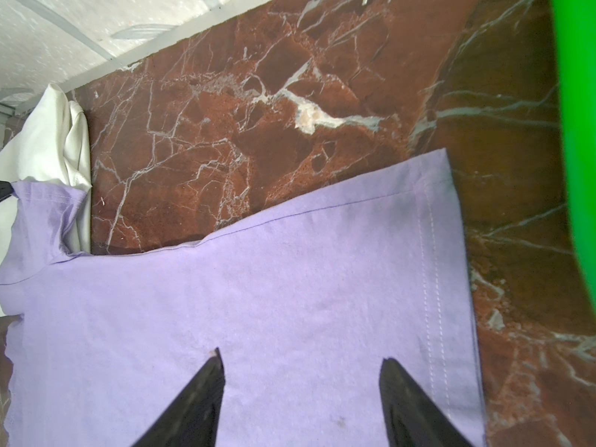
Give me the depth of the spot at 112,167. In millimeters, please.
305
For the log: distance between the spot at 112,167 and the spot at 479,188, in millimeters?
366
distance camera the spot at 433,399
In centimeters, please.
13.6
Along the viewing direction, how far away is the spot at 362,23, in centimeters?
17.3
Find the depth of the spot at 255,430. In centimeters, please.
18.5
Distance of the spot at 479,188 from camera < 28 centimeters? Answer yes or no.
yes
